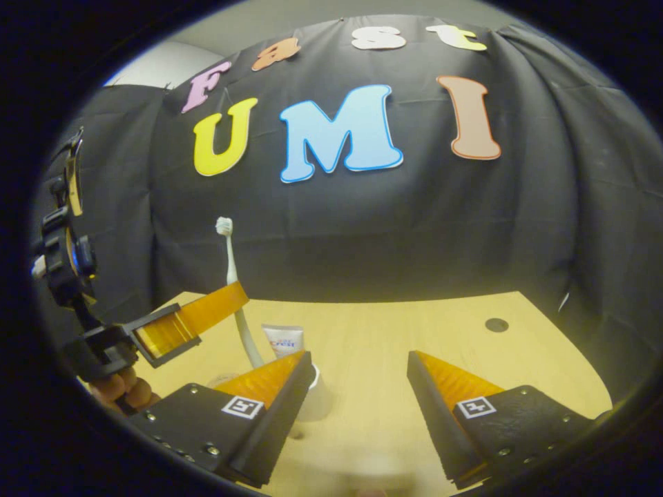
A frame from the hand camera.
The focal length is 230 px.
Depth of pixel [266, 135] from the viewer? Round it. Answer: About 58 cm.
closer to camera: pixel [215, 375] or pixel [289, 317]? Answer: The closer one is pixel [215, 375].
Depth to pixel [315, 156], please. Round it. Answer: Roughly 56 cm.
Which is farther out, pixel [246, 246] or pixel [425, 278]? Answer: pixel [246, 246]
What's the depth of pixel [202, 183] in this frame? Round it. Answer: I'd estimate 67 cm.
